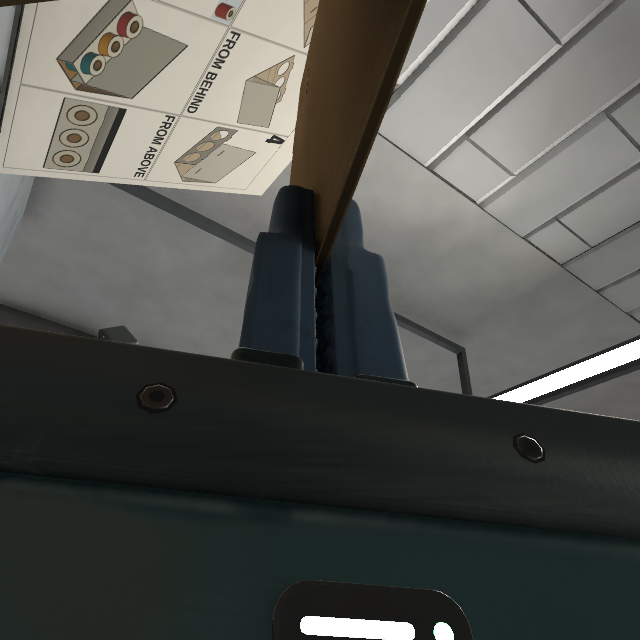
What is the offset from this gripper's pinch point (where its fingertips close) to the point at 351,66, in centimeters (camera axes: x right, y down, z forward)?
(1.0, -2.9, -3.6)

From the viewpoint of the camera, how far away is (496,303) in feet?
3.414

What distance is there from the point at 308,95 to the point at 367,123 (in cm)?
15.9

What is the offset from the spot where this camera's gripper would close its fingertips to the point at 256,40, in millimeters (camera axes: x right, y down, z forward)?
(-51, -204, 258)

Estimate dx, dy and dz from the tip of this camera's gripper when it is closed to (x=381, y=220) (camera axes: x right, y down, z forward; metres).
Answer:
(0.111, -0.145, 0.707)

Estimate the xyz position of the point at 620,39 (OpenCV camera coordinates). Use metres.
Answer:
(0.372, -0.347, 0.599)

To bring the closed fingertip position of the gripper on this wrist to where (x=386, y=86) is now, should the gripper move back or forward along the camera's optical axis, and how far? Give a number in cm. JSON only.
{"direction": "back", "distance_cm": 6.8}

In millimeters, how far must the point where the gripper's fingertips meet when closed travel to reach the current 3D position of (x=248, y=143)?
421

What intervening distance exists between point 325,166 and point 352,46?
0.094ft

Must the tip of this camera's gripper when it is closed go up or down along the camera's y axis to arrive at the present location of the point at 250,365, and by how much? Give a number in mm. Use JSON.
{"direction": "down", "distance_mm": 37}

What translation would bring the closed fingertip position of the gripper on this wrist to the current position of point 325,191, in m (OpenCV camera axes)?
(0.004, -0.001, -0.028)

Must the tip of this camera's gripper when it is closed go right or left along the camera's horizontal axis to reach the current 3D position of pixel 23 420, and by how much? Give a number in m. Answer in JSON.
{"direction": "left", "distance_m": 0.030}

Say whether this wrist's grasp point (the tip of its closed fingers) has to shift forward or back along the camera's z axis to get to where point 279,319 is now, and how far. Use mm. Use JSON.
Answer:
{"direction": "back", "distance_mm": 55}

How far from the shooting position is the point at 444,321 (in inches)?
43.40

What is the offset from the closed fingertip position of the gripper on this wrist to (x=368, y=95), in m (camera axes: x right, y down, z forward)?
(0.011, -0.010, -0.061)

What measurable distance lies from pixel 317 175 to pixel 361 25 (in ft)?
0.139

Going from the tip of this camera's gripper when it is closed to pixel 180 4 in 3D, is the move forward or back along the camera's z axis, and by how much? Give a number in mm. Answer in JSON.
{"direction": "forward", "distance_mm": 204}

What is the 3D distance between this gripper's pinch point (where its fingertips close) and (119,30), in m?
0.310

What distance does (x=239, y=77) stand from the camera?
0.438 metres

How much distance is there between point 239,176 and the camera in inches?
22.94
